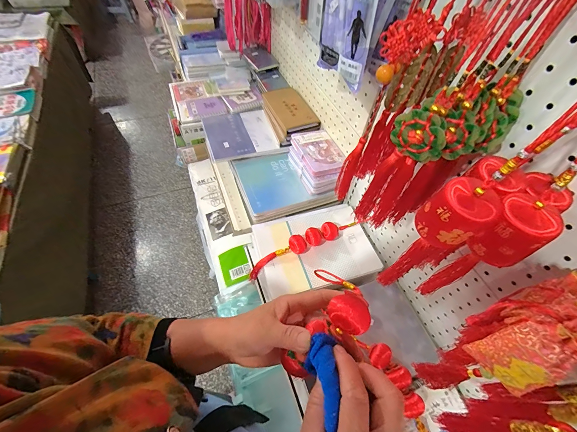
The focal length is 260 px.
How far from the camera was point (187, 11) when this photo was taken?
39.25 inches

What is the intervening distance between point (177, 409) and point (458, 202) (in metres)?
0.31

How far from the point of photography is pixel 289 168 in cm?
73.2

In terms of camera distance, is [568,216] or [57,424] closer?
[57,424]

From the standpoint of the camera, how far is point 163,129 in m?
1.94

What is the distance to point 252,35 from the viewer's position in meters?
0.87

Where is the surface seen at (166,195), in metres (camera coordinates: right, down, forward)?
(-0.757, -0.130, 1.640)

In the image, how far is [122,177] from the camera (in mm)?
1702

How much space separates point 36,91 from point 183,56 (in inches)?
33.44

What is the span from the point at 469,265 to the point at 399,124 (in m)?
0.18

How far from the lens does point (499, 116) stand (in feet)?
0.92

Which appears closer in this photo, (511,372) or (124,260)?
(511,372)

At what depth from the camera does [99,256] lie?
1.38 metres

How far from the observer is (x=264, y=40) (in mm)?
890

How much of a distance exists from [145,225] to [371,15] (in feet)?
4.97

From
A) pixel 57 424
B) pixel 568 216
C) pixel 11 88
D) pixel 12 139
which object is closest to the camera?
pixel 57 424

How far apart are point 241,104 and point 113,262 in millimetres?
1117

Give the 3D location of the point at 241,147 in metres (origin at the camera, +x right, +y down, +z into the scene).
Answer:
(-0.129, -0.187, 0.724)

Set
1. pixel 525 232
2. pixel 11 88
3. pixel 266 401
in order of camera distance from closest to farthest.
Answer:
pixel 525 232
pixel 266 401
pixel 11 88

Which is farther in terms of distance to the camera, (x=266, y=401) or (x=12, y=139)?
(x=12, y=139)

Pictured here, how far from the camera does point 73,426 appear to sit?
179 mm

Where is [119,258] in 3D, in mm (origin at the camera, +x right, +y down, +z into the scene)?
(-891, 222, 1393)

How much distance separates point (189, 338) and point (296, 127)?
0.58m
